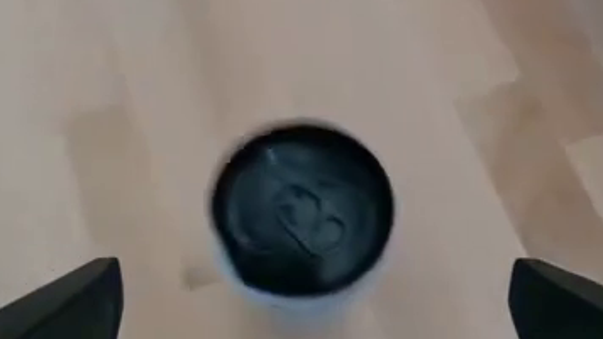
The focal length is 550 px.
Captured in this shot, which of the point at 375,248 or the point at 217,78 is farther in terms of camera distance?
the point at 217,78

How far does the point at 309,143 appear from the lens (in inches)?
6.49

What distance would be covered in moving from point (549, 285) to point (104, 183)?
0.28 m

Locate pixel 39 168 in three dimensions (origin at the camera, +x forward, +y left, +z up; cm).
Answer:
(33.1, 16.2, 0.1)

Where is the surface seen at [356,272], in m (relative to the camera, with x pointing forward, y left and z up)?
(0.156, -0.015, -0.029)

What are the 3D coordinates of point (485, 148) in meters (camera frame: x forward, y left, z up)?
(0.335, -0.108, 0.012)

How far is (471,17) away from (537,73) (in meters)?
0.06

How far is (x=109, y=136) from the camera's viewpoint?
33.8cm

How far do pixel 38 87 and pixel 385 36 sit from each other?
0.23 metres

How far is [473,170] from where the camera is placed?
1.083ft

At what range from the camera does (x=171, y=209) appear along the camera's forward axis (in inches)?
12.68

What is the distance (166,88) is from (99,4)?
0.08m

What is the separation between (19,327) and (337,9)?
1.079 feet

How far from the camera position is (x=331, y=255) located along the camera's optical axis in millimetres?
157

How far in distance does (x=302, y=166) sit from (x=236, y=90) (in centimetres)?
19.6

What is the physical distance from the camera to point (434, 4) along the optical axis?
36.9 cm

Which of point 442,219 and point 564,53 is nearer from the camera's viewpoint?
point 442,219

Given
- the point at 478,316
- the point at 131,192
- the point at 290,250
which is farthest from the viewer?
the point at 131,192

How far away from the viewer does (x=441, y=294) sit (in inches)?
12.03

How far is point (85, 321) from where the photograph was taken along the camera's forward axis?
8.3 cm

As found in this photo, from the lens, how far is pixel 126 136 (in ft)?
1.11

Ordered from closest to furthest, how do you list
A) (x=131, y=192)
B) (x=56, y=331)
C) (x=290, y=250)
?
(x=56, y=331) < (x=290, y=250) < (x=131, y=192)

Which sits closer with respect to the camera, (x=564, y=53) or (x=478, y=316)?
(x=478, y=316)
